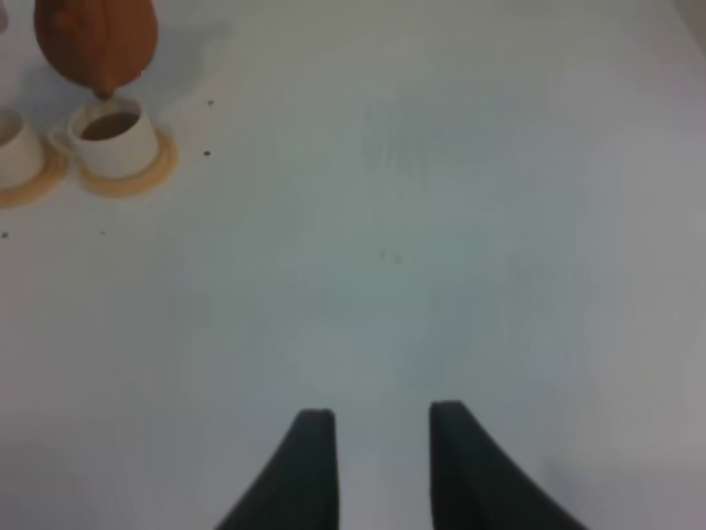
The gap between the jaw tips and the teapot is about 0.38 m.
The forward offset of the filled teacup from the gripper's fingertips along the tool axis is 0.37 m.
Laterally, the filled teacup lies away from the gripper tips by 0.17 m left.
